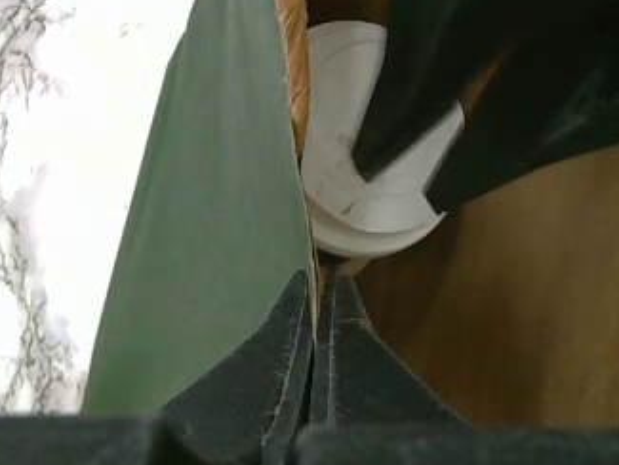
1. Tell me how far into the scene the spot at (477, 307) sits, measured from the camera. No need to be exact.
About 29 cm from the camera.
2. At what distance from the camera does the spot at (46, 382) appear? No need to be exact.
Around 38 cm.
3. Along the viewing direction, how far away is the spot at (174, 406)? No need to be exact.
Close to 9 cm.
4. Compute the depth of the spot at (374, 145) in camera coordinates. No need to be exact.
About 19 cm.
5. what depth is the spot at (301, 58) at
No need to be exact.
The spot at (301, 58) sits about 16 cm away.
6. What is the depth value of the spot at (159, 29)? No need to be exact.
46 cm or so.
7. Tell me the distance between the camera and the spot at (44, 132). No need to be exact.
43 cm, roughly.
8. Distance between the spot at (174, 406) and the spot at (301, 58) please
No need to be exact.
Roughly 9 cm in a straight line.
